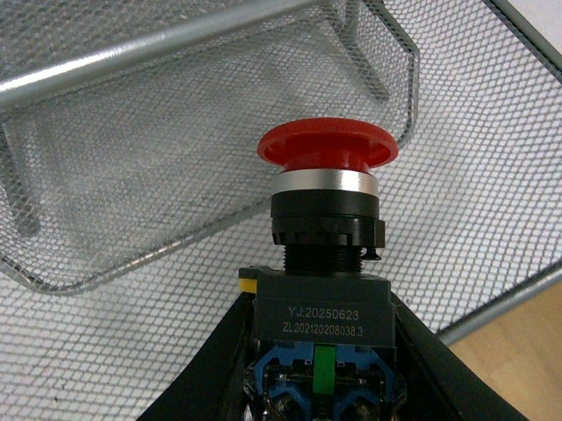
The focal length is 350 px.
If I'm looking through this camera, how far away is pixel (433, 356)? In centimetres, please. 7.2cm
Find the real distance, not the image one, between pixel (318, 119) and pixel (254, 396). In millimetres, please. 65mm
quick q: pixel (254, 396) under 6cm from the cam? No
